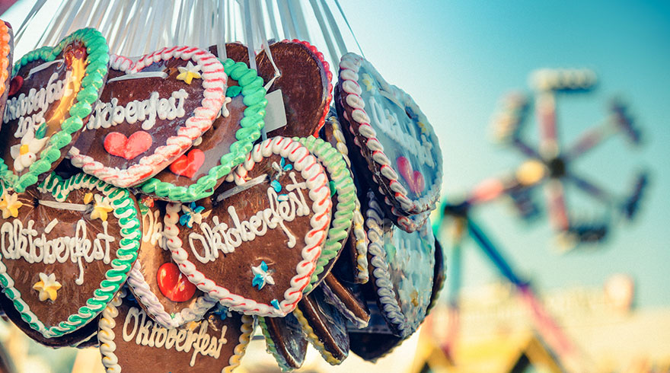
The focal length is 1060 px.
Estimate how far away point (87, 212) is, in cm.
99.5
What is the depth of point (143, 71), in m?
1.036
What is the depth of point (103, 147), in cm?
98.3
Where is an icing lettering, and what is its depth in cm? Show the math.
Position in the image: (251, 225)
Opposite edges: (192, 251), (304, 199)
Apparent size = √((304 − 192)² + (251 − 199)²) = 123 px
Physical size ≈ 11.7 cm
Distance = focal length × physical size / apparent size = 1060 × 11.7 / 123 = 100.8 cm
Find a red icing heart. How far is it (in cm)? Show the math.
Position in the image: (127, 144)
Opposite edges: (104, 145), (151, 141)
Apparent size = √((151 − 104)² + (145 − 141)²) = 47 px
Physical size ≈ 4.4 cm
Distance = focal length × physical size / apparent size = 1060 × 4.4 / 47 = 99.2 cm
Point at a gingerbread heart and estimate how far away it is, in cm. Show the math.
Position in the image: (256, 230)
Opposite edges: (208, 294), (312, 155)
Apparent size = √((312 − 208)² + (294 − 155)²) = 174 px
Physical size ≈ 16.4 cm
Distance = focal length × physical size / apparent size = 1060 × 16.4 / 174 = 99.9 cm
